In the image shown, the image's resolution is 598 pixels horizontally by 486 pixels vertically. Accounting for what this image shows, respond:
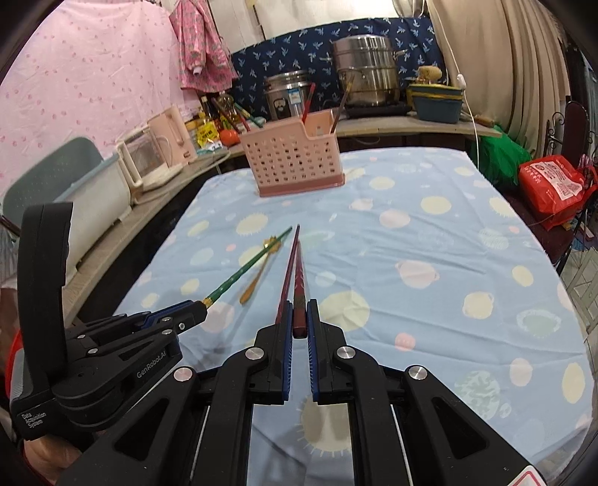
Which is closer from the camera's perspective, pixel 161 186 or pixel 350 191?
pixel 350 191

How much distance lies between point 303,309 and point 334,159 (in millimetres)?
361

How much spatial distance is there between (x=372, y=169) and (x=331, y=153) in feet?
0.378

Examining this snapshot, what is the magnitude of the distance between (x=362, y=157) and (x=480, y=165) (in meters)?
0.629

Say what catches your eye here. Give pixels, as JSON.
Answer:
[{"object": "dark red chopstick", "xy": [299, 276]}]

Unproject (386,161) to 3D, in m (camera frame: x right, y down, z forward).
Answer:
(0.198, -0.208, 0.484)

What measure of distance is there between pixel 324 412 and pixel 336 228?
246 millimetres

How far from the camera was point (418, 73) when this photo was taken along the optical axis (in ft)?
2.621

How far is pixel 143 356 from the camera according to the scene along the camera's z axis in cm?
8.0

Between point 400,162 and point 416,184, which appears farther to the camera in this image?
point 400,162

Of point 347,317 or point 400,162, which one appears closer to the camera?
point 347,317

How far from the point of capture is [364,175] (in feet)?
1.461

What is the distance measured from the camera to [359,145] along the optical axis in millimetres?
781

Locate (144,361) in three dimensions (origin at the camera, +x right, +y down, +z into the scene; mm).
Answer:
(-72, 50, 80)

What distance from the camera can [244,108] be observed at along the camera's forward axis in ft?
4.040

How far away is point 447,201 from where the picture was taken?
31.8 centimetres

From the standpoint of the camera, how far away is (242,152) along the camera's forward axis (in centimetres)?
79.2

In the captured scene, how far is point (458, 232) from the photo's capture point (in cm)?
26.2
